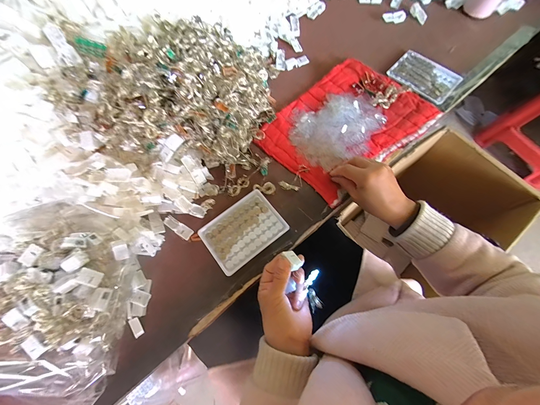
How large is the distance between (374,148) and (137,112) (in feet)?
1.349

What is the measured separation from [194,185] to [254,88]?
0.207 metres

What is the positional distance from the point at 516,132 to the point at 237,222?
1.509 m

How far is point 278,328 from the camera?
1.029 feet

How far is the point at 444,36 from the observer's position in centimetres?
53.7

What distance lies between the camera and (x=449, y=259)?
0.347 meters

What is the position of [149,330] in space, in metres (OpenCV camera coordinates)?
(-0.186, 0.196, 0.370)

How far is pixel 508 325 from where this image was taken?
0.690 feet

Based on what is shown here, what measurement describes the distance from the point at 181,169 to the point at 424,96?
510 millimetres

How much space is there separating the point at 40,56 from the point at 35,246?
26.6cm

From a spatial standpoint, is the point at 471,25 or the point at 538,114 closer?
the point at 471,25

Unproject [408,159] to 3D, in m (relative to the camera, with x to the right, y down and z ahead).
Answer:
(0.407, -0.125, 0.704)

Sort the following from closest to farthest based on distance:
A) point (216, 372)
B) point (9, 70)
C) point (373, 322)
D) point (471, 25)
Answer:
point (373, 322) < point (9, 70) < point (216, 372) < point (471, 25)

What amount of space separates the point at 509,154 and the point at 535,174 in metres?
0.156

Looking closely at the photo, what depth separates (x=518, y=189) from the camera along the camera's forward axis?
2.203 ft

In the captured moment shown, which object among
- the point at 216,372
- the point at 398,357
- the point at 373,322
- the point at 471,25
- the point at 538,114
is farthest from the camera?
the point at 538,114

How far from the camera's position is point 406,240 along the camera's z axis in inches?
14.60

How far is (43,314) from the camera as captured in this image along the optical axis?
29.4 centimetres

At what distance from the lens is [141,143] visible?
37.7cm

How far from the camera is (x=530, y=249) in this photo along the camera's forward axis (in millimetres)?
1094

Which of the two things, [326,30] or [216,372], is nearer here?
[216,372]

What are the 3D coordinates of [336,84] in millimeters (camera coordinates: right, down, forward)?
(144, -253, 515)
